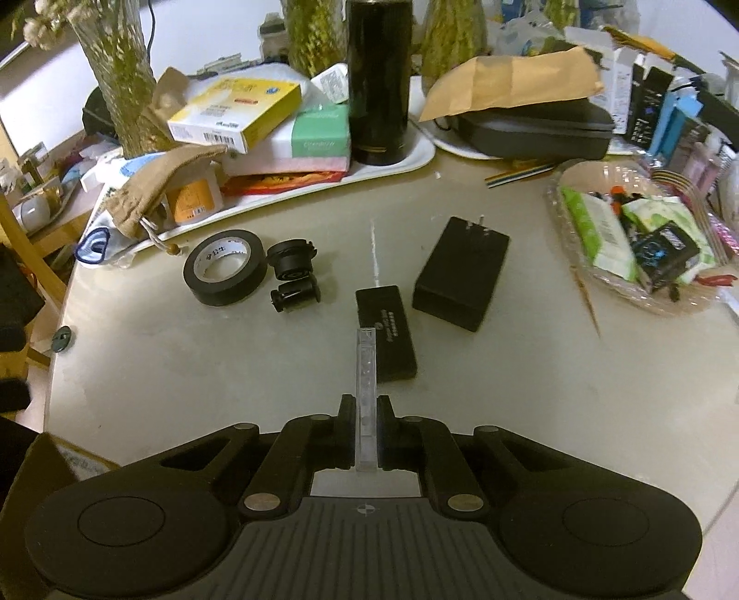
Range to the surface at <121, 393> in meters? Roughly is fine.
~0.22 m

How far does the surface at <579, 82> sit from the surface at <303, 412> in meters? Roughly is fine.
~0.38 m

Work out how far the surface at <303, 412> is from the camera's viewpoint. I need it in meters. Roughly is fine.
~0.22 m

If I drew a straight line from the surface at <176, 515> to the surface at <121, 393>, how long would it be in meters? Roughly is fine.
~0.24 m

